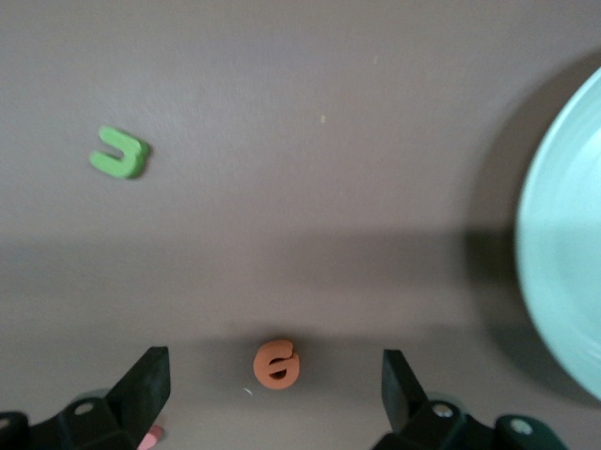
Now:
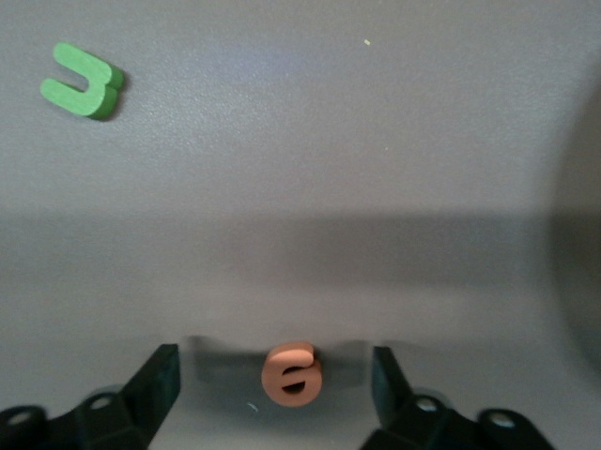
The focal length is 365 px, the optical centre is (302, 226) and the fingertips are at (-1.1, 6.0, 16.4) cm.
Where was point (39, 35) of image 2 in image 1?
[89, 120]
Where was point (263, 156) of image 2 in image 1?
[250, 201]
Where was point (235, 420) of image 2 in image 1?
[233, 401]
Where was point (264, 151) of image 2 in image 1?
[250, 198]
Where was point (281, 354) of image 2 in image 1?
[268, 348]
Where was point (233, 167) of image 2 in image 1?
[228, 210]
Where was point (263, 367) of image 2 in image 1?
[254, 359]
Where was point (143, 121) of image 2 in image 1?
[162, 179]
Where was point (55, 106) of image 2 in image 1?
[100, 171]
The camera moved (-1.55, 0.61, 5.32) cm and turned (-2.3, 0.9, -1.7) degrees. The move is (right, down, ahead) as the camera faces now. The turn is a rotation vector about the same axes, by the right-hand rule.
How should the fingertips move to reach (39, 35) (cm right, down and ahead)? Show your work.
Same point in image 1: (89, 120)
Lens distortion: small
Without the rotation = (89, 120) rotated by (2.3, -0.9, 1.7) degrees = (82, 96)
Parallax in y = 96 - 35 = 61 px
Pixels from centre = 96 - 226 = -130 px
Depth = (focal length · move down - pixels from centre · move ahead) / parallax = (365 · 0.61 - (-130) · 5.32) / 61 = (222.65 - (-691.6)) / 61 = 914.25 / 61 = 15.0 cm
Right of the camera ≈ -10.9 cm
Down from the camera ≈ -8.0 cm
From the fingertips = (right, down, depth) - fingertips = (-10.9, -8.0, 15.0) - (-1.1, 6.0, 16.4) = (-9.8, -14.0, -1.4) cm
Between the fingers? no
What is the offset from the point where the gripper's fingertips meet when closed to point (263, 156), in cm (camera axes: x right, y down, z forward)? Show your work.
Same point in image 1: (250, 201)
Lens distortion: small
Without the rotation = (250, 201) rotated by (2.3, -0.9, 1.7) degrees = (245, 185)
Parallax in y = 185 - 156 = 29 px
Pixels from centre = 185 - 226 = -41 px
Depth = (focal length · move down - pixels from centre · move ahead) / parallax = (365 · 0.61 - (-41) · 5.32) / 29 = (222.65 - (-218.12)) / 29 = 440.77 / 29 = 15.2 cm
Right of the camera = (x - centre x) · depth / focal length = (263 - 302) · 15.2 / 365 = -1.6 cm
Down from the camera = (y - centre y) · depth / focal length = (156 - 226) · 15.2 / 365 = -2.9 cm
From the fingertips = (right, down, depth) - fingertips = (-1.6, -2.9, 15.2) - (-1.1, 6.0, 16.4) = (-0.5, -8.9, -1.2) cm
Between the fingers? no
